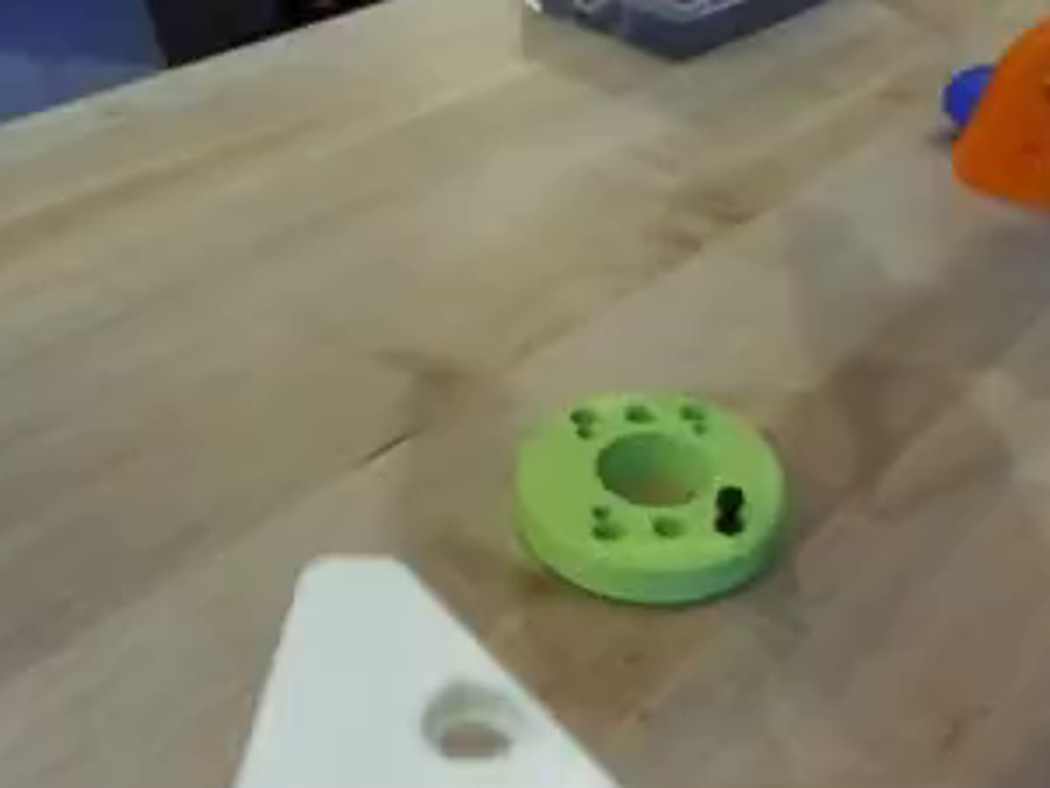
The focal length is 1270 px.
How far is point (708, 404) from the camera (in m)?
0.448
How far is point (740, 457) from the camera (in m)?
0.427
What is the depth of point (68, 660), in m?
0.364
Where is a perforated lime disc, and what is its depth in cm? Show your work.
Pixel: (649, 471)
Edge pixels: (519, 499), (785, 499)
Size in pixels = 785 - 519 = 266 px
Actual size ≈ 8.6 cm
Depth = focal length · actual size / size in pixels = 1270 · 8.6 / 266 = 41.1 cm
